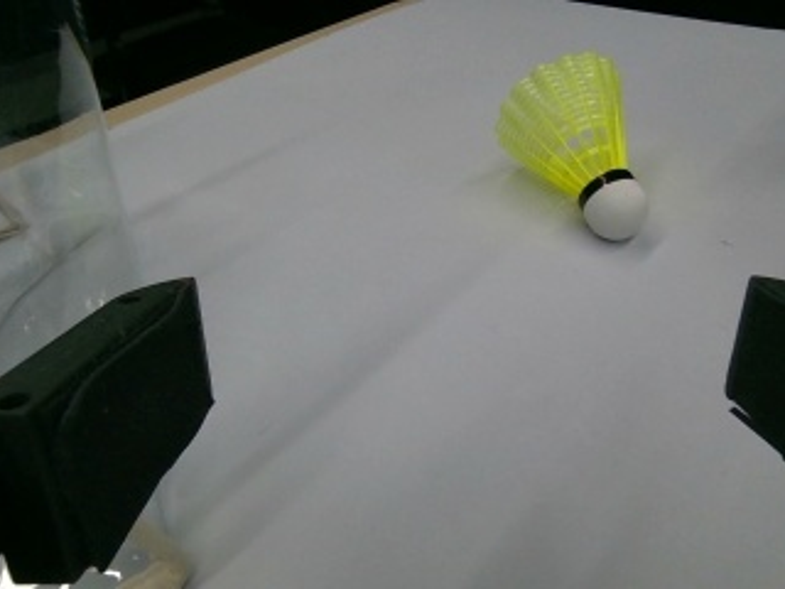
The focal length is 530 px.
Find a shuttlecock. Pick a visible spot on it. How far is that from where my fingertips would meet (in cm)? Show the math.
Where the fingertips would meet: pixel (477, 330), depth ≈ 11.4 cm
Shuttlecock: pixel (560, 123), depth ≈ 23.9 cm
Ahead = object depth - fingertip depth = 23.9 - 11.4 = 12.5 cm
Right of the fingertips ≈ 4.8 cm
Down from the fingertips ≈ -8.4 cm
Distance = sqrt(ahead^2 + right^2 + down^2) = sqrt(12.5^2 + 4.8^2 + (-8.4)^2) = 15.8 cm
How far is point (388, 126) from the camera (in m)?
0.334
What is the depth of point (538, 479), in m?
0.158
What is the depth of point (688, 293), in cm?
21.1
